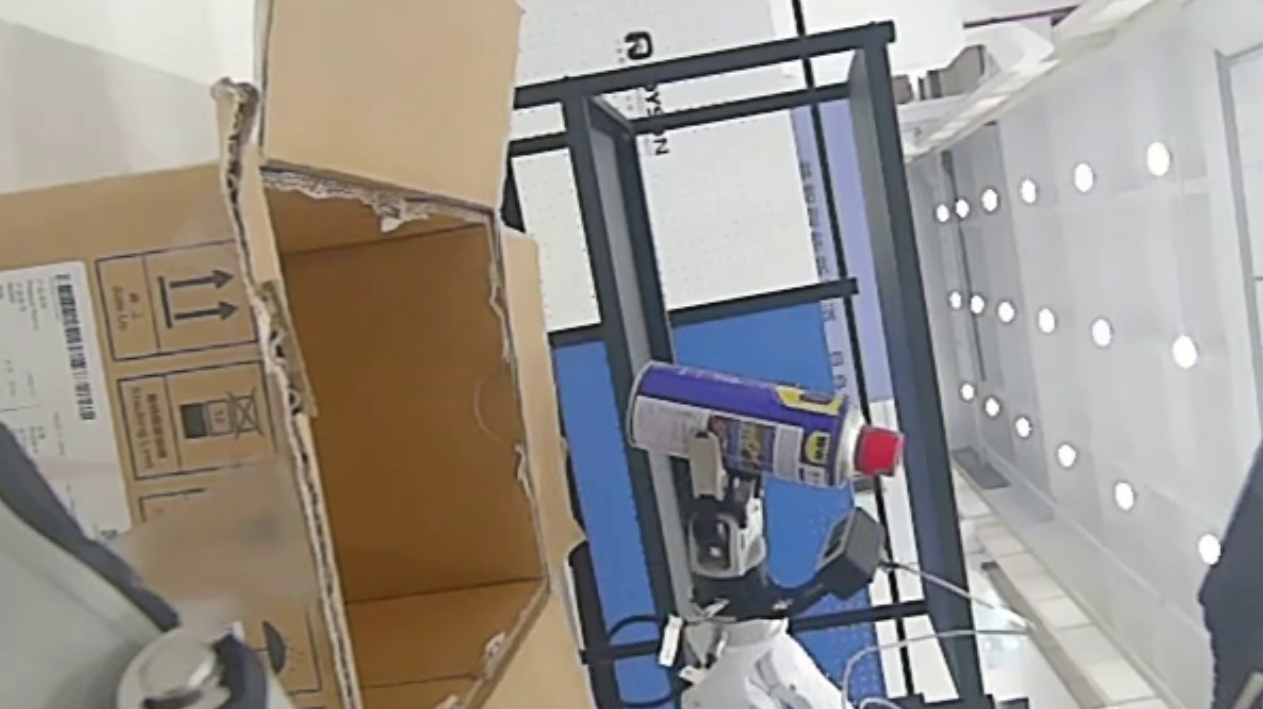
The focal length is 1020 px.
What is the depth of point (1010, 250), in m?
6.828
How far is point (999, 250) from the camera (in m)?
6.833
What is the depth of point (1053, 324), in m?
6.848
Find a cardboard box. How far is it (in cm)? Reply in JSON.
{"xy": [280, 363], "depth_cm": 31.3}
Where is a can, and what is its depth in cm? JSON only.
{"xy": [780, 433], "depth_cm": 70.2}
